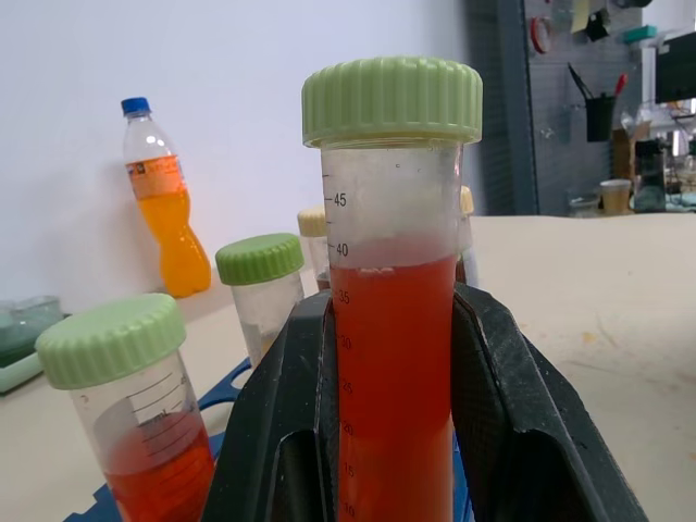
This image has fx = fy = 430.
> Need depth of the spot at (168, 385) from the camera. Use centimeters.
The depth is 11.7 cm.
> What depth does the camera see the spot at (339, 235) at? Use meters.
0.078 m from the camera.
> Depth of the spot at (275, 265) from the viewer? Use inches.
Depth: 6.5 in.
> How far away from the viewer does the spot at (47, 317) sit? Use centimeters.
It's 42.5 cm away.
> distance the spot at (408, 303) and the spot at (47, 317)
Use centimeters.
The distance is about 47.2 cm.
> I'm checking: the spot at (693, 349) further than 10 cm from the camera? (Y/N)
Y
